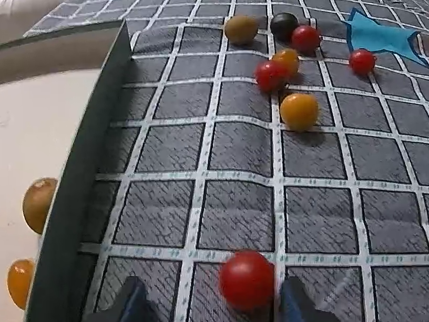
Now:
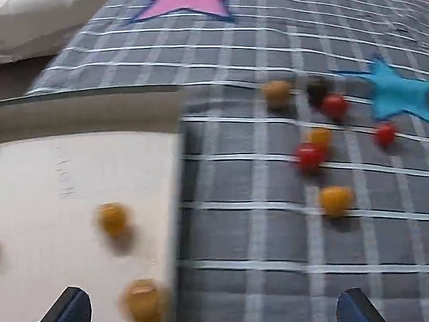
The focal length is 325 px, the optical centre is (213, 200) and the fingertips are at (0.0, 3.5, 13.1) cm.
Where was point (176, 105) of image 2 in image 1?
[125, 39]
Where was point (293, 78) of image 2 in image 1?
[262, 19]
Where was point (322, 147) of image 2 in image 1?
[287, 69]
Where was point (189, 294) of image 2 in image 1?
[116, 207]
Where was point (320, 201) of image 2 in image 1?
[281, 114]
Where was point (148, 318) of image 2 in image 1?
[37, 216]
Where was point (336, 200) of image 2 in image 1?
[299, 112]
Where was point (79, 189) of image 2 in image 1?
[19, 123]
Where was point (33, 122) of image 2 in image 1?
out of view
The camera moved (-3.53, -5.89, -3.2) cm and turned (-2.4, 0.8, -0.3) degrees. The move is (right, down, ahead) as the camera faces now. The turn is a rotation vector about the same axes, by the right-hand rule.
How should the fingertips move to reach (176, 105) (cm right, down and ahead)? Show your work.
Match in image 1: (125, 39)
Lens distortion: too large to triangulate
Depth by eye ≈ 25.1 cm
Right of the camera ≈ -2.9 cm
Down from the camera ≈ -7.6 cm
Offset = (right, down, depth) − fingertips = (-2.9, -7.6, 25.1) − (0.0, 3.5, 13.1) = (-2.9, -11.1, 12.0) cm
Would closing now pinch that exact spot? no
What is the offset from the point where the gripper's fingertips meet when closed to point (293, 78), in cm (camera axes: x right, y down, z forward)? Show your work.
Match in image 1: (262, 19)
Lens distortion: too large to triangulate
Depth by eye ≈ 29.1 cm
Right of the camera ≈ 7.7 cm
Down from the camera ≈ -11.7 cm
Offset = (right, down, depth) − fingertips = (7.7, -11.7, 29.1) − (0.0, 3.5, 13.1) = (7.7, -15.2, 16.0) cm
Would closing now pinch that exact spot? no
